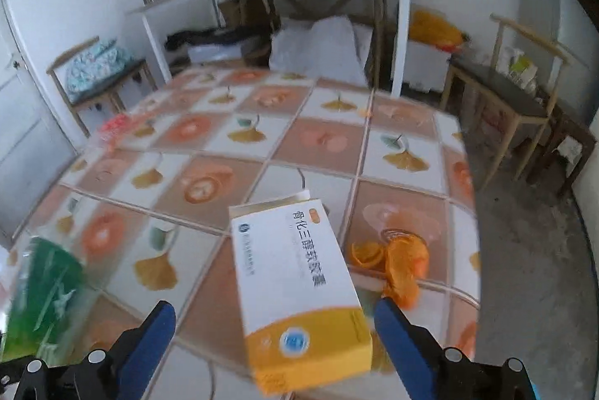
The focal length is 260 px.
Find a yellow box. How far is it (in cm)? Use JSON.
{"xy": [307, 333], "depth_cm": 13.8}
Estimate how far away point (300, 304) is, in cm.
14.8
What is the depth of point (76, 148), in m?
1.341
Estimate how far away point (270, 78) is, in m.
0.421
